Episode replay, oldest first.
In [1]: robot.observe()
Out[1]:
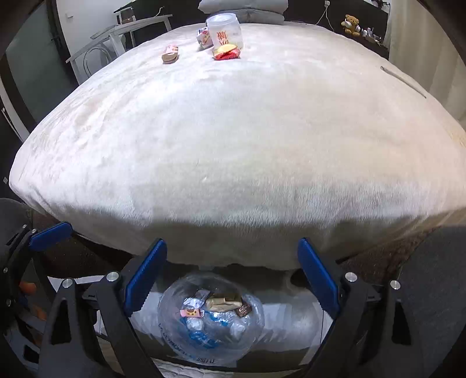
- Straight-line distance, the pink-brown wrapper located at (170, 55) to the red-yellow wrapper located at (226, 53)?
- Roughly 13.1 cm
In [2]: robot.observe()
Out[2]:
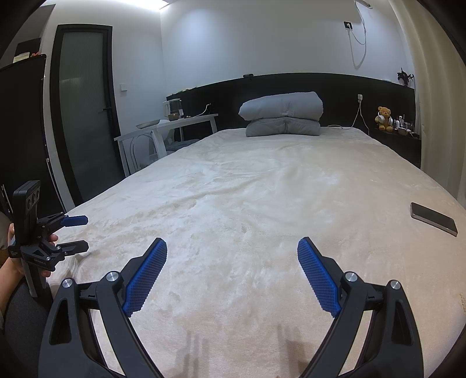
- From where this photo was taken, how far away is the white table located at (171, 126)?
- Roughly 128.9 cm
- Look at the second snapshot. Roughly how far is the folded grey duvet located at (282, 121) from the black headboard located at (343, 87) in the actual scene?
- Roughly 85.0 cm
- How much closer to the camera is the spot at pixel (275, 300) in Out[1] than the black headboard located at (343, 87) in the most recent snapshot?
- 80.1 cm
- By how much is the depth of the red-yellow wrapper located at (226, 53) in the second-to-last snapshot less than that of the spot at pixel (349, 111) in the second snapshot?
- 110.8 cm
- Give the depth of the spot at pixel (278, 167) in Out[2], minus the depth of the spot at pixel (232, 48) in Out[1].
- 35.7 cm
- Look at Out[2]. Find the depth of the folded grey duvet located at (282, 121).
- Roughly 127.7 cm
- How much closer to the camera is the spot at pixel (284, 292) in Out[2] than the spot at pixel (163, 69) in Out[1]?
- 5.0 cm
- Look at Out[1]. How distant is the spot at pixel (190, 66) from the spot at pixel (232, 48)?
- Roughly 8.8 cm
